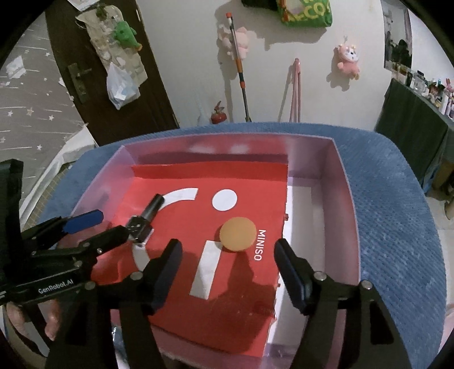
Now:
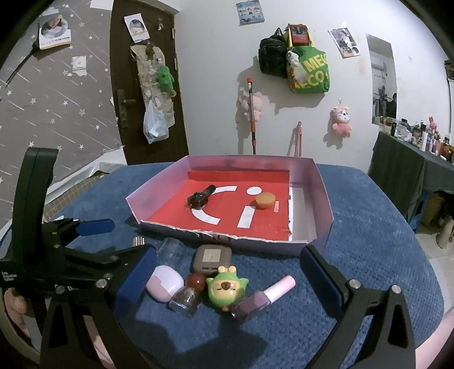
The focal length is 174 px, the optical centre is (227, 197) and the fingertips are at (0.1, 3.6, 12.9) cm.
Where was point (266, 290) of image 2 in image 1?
out of view
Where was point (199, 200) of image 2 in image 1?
[136, 236]
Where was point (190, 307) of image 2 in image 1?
out of view
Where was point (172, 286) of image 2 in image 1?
out of view
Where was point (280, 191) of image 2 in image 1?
[270, 203]
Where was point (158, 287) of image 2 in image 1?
out of view
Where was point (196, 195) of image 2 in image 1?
[132, 224]
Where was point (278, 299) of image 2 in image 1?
out of view
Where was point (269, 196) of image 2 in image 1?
[245, 234]
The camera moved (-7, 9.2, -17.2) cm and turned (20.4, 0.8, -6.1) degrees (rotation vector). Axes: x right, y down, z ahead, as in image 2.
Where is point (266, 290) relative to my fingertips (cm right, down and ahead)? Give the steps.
Match in image 1: out of view, so can't triangulate
Estimated depth: about 16.3 cm
Right of the camera: about 4.2 cm
Down from the camera: about 9.9 cm
Offset = (right, down, depth) - fingertips = (4.2, 9.9, 16.3) - (0.1, 3.6, 12.9) = (4.1, 6.3, 3.4) cm
Between the fingers? no
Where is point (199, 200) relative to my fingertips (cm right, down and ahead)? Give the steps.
Match in image 1: (136, 236)
Lens distortion: large, but it mostly cancels out here
Corrected for the turn = (136, 236) rotated by (-20.4, -0.8, 6.1) degrees = (111, 298)
Disparity in y = 298 - 200 = 98 px
Pixels from centre = 298 - 197 = 101 px
Depth = (focal length * move down - pixels from centre * move ahead) / disparity = (174 * 9.2 - 101 * (-17.2)) / 98 = (1600.8 - (-1737.2)) / 98 = 3338 / 98 = 34.1 cm
Right of the camera = (x - centre x) * depth / focal length = (199 - 227) * 34.1 / 174 = -5.5 cm
Down from the camera = (y - centre y) * depth / focal length = (200 - 197) * 34.1 / 174 = 0.6 cm
Offset = (right, down, depth) - fingertips = (-5.5, 0.6, 34.1) - (0.1, 3.6, 12.9) = (-5.6, -3.0, 21.2) cm
Between the fingers? no
